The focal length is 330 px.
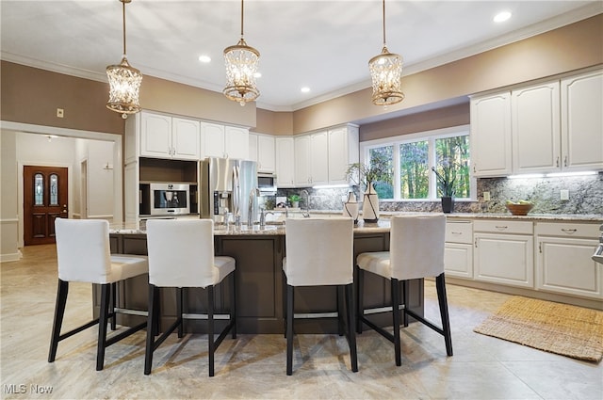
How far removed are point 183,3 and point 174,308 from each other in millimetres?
2839

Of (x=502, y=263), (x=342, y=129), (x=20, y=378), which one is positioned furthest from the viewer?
(x=342, y=129)

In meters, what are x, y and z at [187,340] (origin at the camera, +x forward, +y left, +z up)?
(2.59, 0.91, -1.12)

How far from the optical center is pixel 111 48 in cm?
405

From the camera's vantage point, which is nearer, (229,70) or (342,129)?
(229,70)

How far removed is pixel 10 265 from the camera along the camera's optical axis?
5.40m

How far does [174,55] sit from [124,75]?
166 cm

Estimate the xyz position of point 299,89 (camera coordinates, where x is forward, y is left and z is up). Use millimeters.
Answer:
(5742, 42, 1947)

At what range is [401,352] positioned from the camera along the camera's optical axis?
2369mm

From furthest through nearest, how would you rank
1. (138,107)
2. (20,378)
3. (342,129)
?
(342,129) → (138,107) → (20,378)

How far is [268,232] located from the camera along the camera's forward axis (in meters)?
2.36

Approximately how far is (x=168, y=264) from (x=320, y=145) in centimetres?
454

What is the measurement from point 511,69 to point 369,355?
3593 millimetres

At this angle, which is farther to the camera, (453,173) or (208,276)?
(453,173)

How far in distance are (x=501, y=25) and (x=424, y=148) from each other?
197cm

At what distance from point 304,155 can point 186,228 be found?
4640mm

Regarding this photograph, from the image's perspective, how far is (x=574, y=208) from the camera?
3672 millimetres

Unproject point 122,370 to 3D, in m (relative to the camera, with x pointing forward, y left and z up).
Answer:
(2.14, 1.18, -1.12)

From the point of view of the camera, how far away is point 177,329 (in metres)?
2.68

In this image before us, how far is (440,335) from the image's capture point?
265cm

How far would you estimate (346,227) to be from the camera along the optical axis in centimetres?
212

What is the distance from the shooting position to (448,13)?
336cm

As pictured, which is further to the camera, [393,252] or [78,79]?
[78,79]
